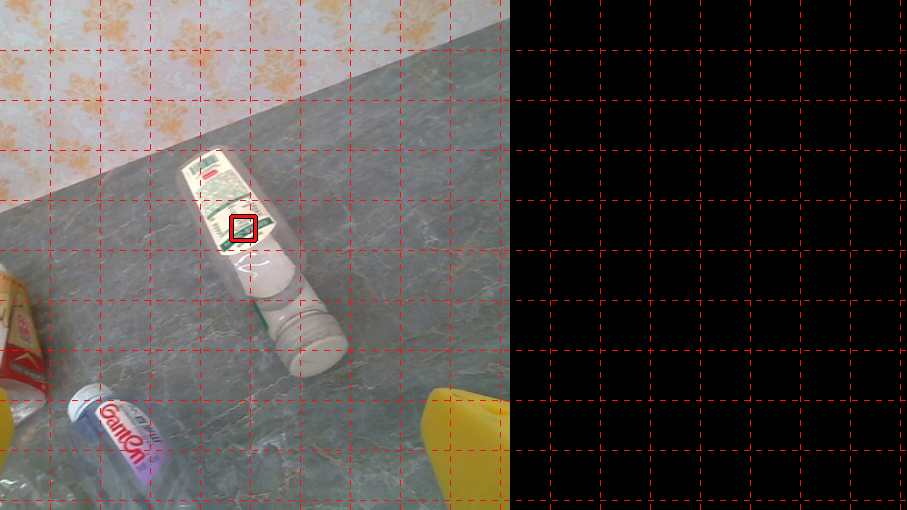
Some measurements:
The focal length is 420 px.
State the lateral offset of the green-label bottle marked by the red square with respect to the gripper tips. 1.9 cm to the right
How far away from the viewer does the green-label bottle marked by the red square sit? about 28.6 cm
